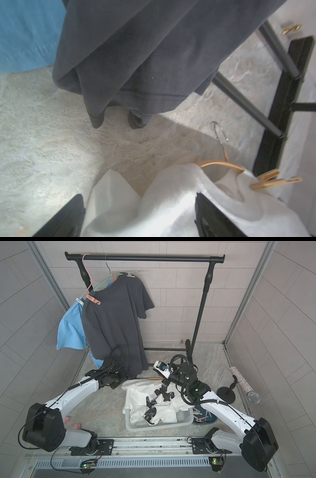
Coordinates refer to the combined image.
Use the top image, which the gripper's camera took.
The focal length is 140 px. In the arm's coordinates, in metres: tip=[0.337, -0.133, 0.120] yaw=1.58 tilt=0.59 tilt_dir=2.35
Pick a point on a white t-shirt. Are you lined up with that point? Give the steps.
White t-shirt: pixel (173, 195)
Spot straight below the gripper: (107, 152)
Offset right in the picture ≈ 0.041 m
Offset up in the picture ≈ -0.018 m
Picture right, in the arm's axes = (cos(yaw), sin(yaw)) = (cos(1.58), sin(1.58)) = (-0.009, 1.000)
Picture up, in the arm's axes = (-sin(yaw), cos(yaw)) = (-1.000, -0.009)
Move = offset right * picture right + offset up * picture up = 0.041 * (-0.009, 1.000) + (-0.018) * (-1.000, -0.009) = (0.018, 0.041) m
Target = tip + move = (0.337, -0.133) + (0.018, 0.041) = (0.355, -0.092) m
Length of the move = sqrt(0.018^2 + 0.041^2) = 0.045 m
Lined up (within 0.02 m)? 0.045 >= 0.02, so no
